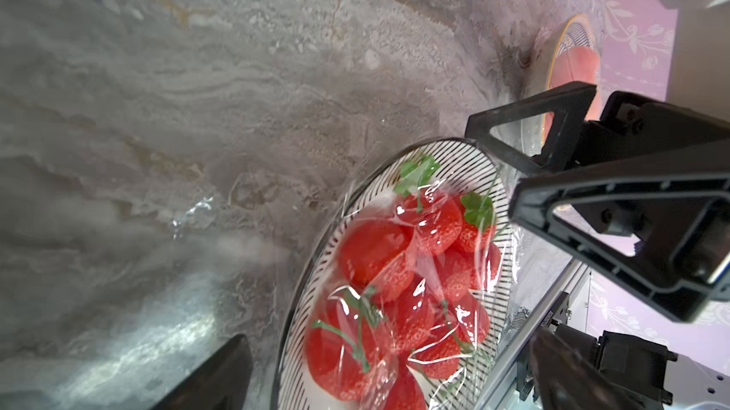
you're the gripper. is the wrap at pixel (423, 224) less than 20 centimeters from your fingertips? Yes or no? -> Yes
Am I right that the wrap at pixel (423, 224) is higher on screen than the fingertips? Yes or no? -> Yes
